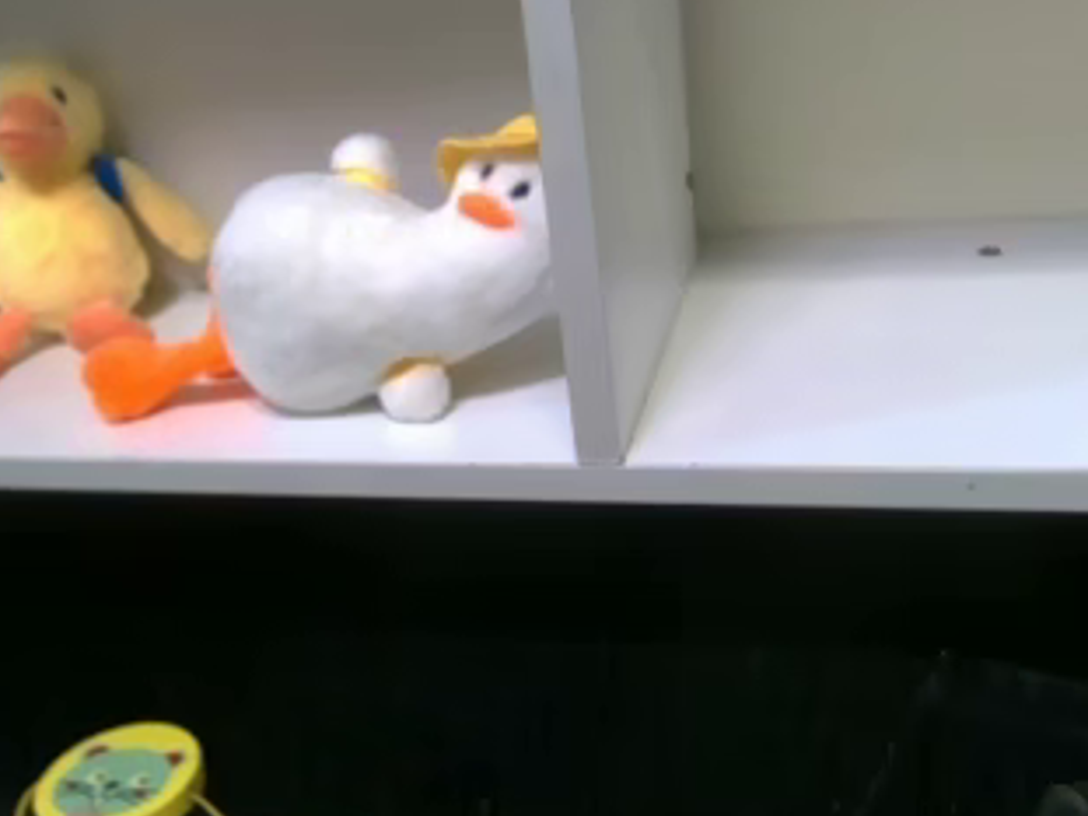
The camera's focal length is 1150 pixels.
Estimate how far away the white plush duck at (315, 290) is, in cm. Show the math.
Physical span ≈ 7.5 cm
Edge pixels: (301, 176), (330, 409)
Span in the image = √((330 − 301)² + (409 − 176)²) = 235 px
Distance = focal length × physical span / span in the image = 1150 × 7.5 / 235 = 36.7 cm
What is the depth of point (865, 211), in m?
0.476
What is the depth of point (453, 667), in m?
0.397
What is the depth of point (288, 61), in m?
0.479
